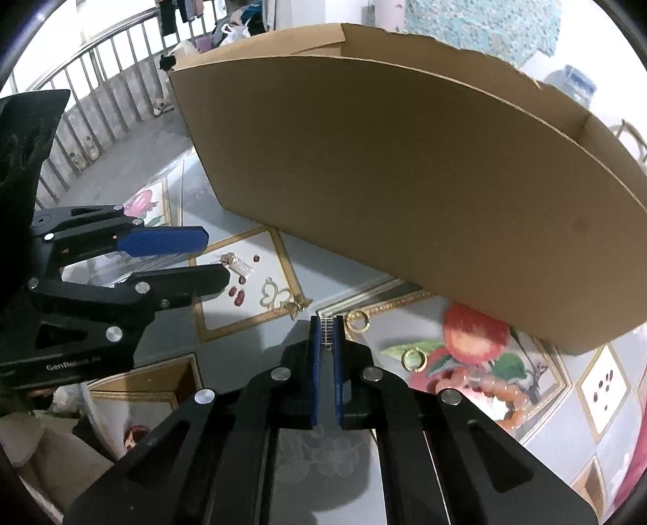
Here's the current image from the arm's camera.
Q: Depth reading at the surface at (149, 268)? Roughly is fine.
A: roughly 149 mm
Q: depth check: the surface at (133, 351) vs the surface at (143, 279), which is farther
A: the surface at (143, 279)
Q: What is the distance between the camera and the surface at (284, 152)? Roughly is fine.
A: roughly 97 mm
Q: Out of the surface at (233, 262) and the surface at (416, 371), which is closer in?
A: the surface at (416, 371)
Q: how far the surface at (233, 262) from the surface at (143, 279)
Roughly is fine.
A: roughly 64 mm
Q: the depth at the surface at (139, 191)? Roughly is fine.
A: roughly 201 mm
